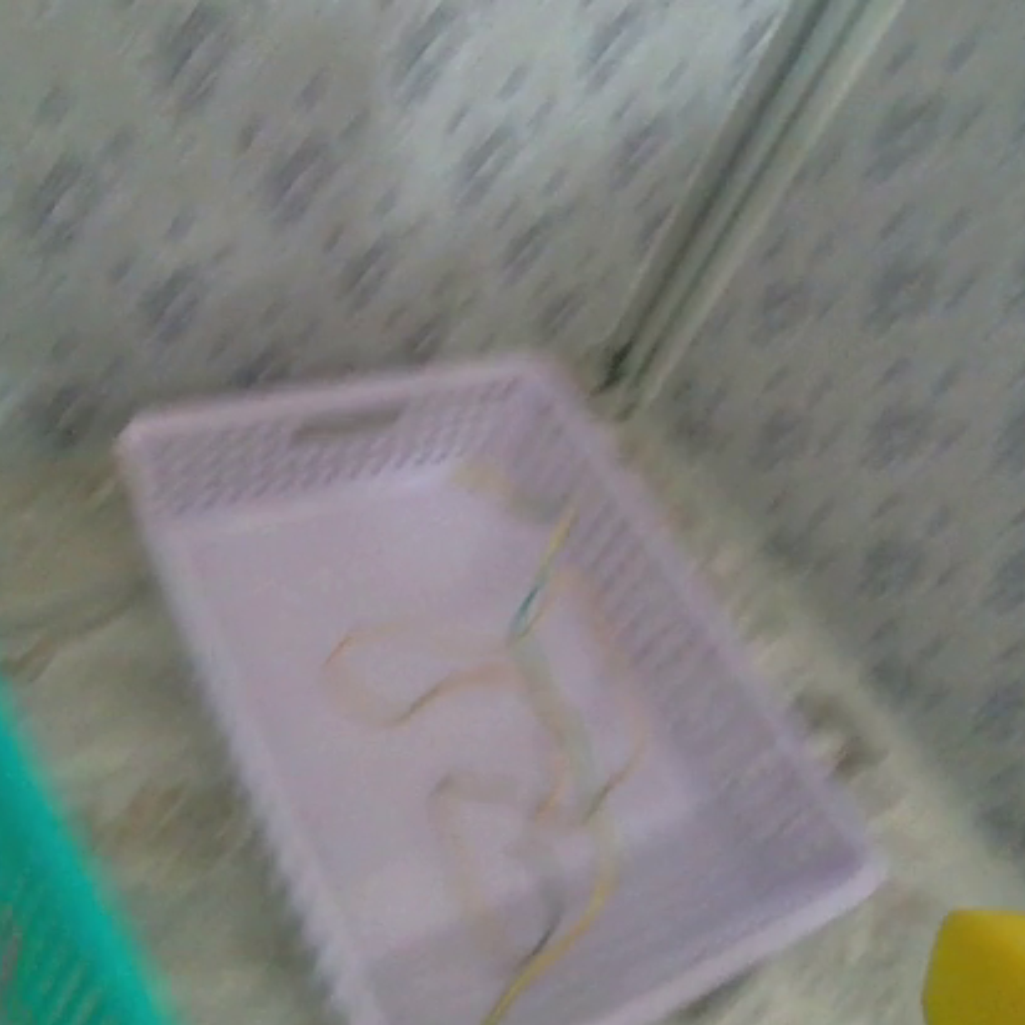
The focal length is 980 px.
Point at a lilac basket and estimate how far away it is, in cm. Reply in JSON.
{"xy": [312, 573], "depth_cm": 54.6}
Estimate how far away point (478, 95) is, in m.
0.49
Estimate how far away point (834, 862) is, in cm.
46.1
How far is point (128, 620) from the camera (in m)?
0.50
